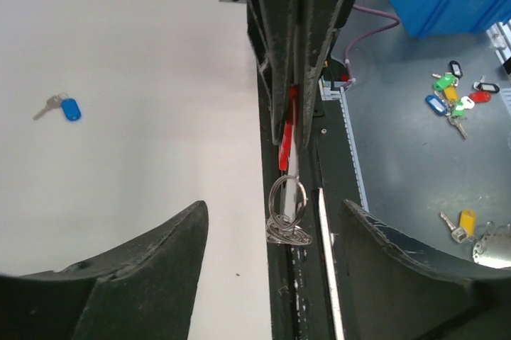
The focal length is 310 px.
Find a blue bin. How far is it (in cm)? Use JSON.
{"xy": [430, 17], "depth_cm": 60.9}
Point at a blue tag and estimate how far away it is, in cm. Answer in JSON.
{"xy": [70, 109], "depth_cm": 50.1}
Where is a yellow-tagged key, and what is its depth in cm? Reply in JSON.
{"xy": [468, 214], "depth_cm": 49.2}
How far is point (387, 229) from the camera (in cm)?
10.5
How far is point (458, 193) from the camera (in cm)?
50.9
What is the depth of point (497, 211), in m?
0.501
